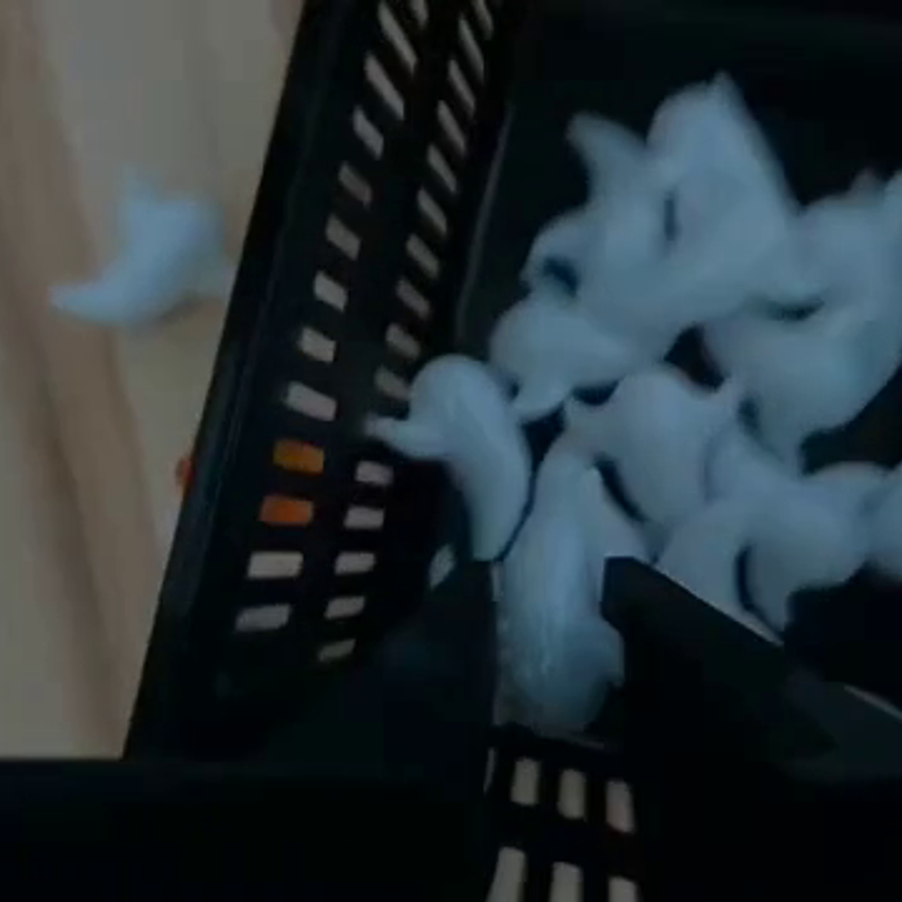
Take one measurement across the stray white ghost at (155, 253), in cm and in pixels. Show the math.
True size ≈ 2.5 cm
Endpoints: (128, 325), (177, 196)
Size in pixels = sqrt((177 - 128)^2 + (325 - 196)^2) = 138 px
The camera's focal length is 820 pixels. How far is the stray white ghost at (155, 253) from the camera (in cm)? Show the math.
Depth = focal length * true size / size in pixels = 820 * 2.5 / 138 = 14.9 cm
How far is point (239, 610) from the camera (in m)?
0.094
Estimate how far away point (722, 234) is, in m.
0.128
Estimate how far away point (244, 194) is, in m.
0.150
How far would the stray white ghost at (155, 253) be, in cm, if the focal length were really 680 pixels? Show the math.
Depth = focal length * true size / size in pixels = 680 * 2.5 / 138 = 12.3 cm
